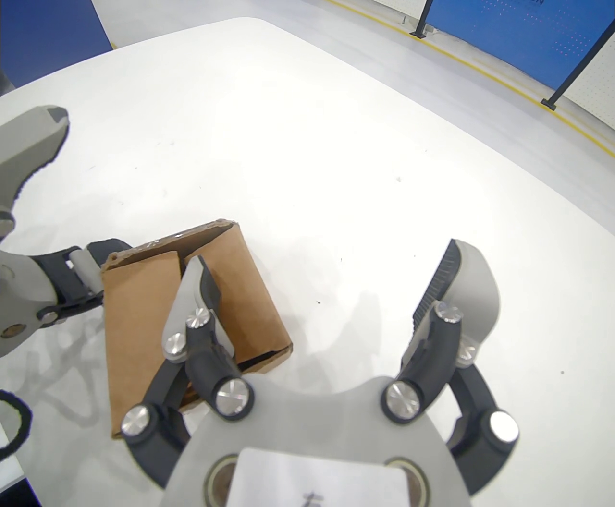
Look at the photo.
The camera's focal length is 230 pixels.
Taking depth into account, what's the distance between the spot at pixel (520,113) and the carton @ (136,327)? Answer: Around 283 cm, point to point.
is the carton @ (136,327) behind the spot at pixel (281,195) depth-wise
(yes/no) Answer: no
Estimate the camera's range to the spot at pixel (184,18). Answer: 209 cm or so.
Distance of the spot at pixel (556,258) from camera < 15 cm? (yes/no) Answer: no
